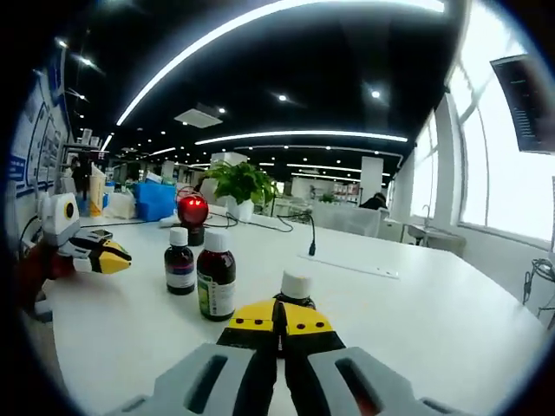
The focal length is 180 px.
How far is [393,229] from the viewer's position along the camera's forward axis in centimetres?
244.5

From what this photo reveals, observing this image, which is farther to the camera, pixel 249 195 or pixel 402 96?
pixel 402 96

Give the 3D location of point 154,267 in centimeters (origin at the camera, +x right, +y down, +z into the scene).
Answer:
(-25.7, 10.5, 28.3)

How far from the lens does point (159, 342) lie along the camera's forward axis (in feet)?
0.405

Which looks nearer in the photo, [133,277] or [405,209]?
[133,277]

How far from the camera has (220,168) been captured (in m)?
0.897

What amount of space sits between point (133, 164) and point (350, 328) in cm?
673.9

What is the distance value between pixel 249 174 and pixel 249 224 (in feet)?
0.799

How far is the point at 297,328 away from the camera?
0.231 feet

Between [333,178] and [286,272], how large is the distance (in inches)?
201.15

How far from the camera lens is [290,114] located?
11.620ft

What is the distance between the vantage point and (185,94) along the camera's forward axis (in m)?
2.736

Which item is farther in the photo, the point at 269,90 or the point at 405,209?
the point at 405,209

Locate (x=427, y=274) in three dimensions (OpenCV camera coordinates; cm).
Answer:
(43.0, 18.2, 40.6)

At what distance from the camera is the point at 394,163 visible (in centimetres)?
475.3

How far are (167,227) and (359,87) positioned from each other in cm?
315.0

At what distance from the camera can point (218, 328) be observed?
0.582 feet
